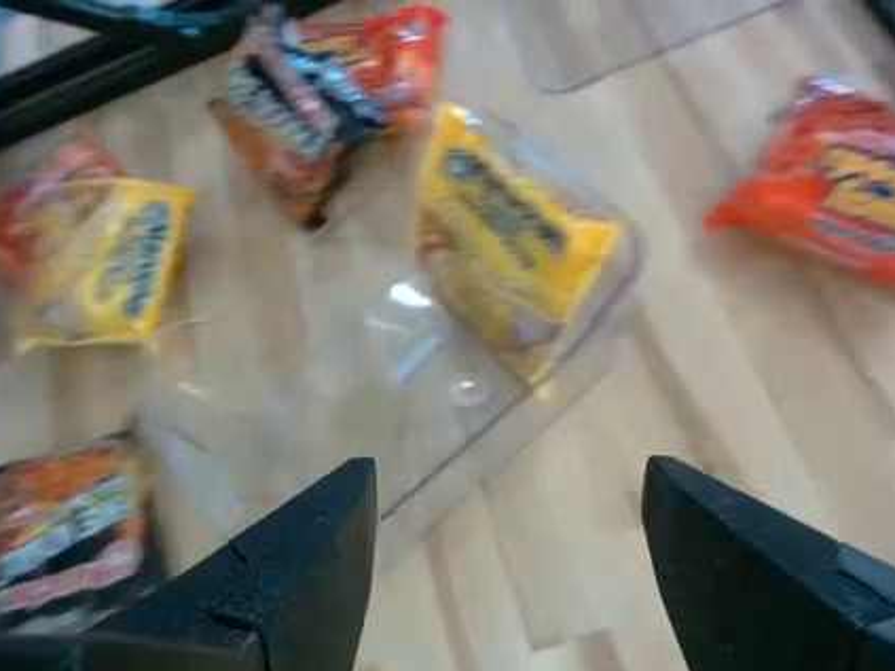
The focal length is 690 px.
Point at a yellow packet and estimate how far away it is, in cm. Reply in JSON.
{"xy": [92, 299], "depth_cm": 48.8}
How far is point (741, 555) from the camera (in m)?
0.07
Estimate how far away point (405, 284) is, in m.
0.48
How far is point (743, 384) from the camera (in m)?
0.40
